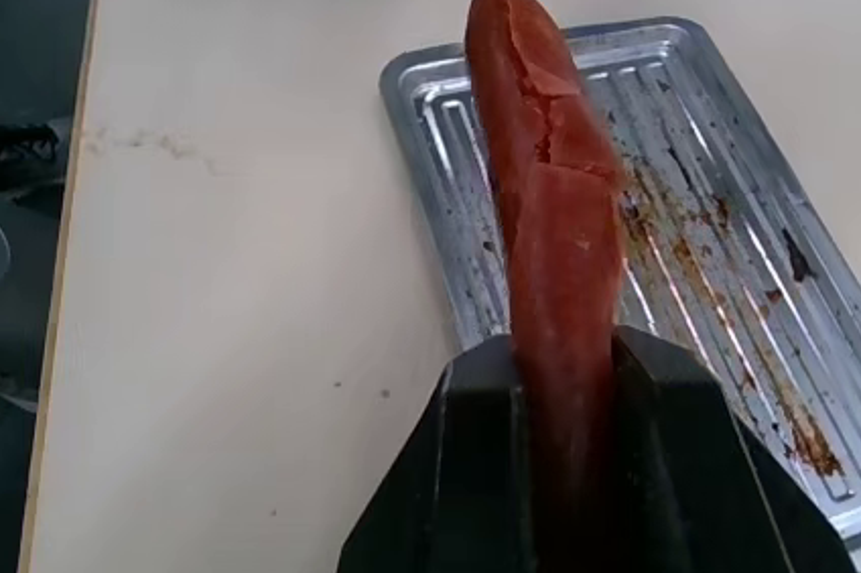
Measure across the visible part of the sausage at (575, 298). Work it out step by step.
True span ≈ 1.2 cm
Edges: (510, 308), (618, 293)
Span in pixels = sqrt((618 - 510)^2 + (308 - 293)^2) = 109 px
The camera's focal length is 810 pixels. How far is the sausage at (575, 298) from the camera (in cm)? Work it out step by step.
Depth = focal length * true span / span in pixels = 810 * 1.2 / 109 = 8.9 cm
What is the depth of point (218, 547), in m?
0.232
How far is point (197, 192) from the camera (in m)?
0.285
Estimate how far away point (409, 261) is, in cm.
28.3
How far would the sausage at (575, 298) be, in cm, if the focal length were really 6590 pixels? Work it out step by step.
Depth = focal length * true span / span in pixels = 6590 * 1.2 / 109 = 72.6 cm
